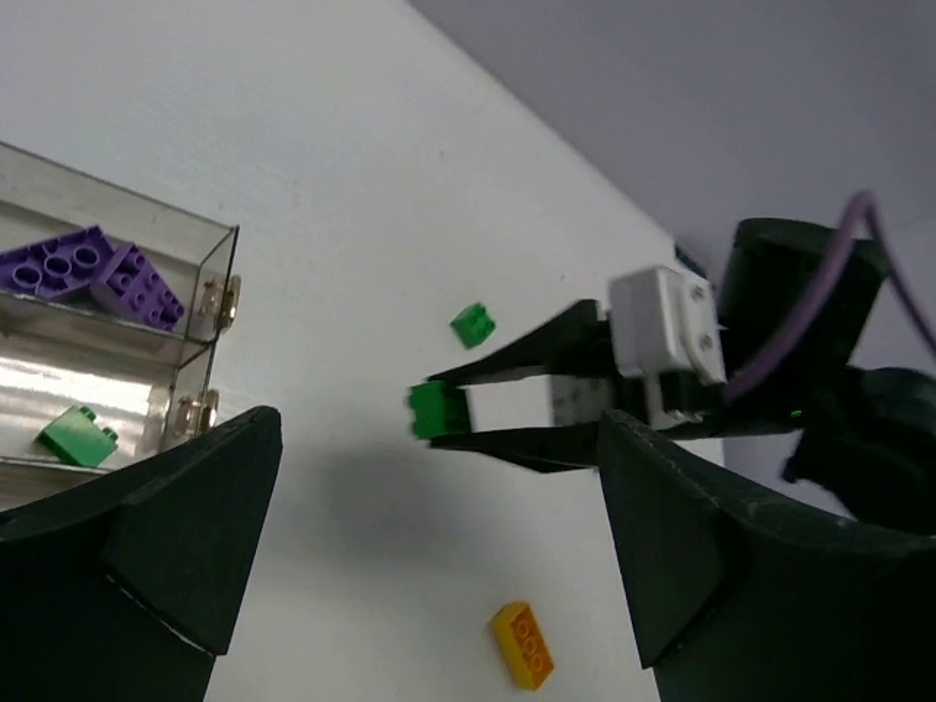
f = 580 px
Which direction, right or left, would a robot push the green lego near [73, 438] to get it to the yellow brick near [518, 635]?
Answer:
right
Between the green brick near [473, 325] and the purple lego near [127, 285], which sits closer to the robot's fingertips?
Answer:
the purple lego
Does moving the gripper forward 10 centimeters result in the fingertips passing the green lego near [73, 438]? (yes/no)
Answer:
yes
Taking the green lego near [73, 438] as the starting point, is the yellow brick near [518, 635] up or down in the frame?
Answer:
down
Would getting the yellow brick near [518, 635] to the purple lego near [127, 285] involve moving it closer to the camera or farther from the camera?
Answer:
closer
